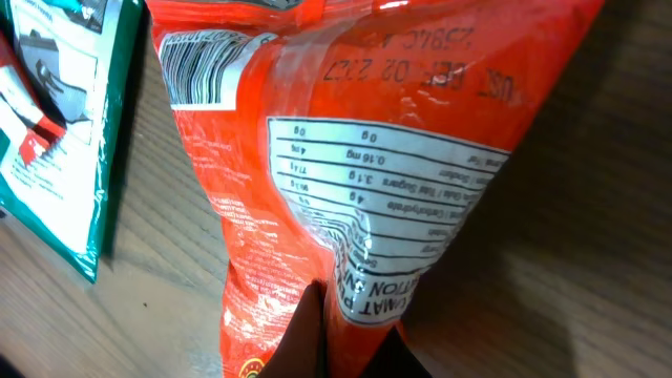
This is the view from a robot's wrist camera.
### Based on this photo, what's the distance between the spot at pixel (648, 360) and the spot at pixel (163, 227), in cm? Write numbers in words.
eighteen centimetres

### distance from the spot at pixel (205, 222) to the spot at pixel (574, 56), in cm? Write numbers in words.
fourteen centimetres

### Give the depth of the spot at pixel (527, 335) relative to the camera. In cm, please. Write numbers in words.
ten centimetres

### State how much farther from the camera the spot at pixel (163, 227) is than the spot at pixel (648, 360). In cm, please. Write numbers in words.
six centimetres

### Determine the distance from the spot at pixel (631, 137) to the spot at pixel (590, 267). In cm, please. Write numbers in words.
four centimetres

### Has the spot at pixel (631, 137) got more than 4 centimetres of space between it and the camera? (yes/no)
yes

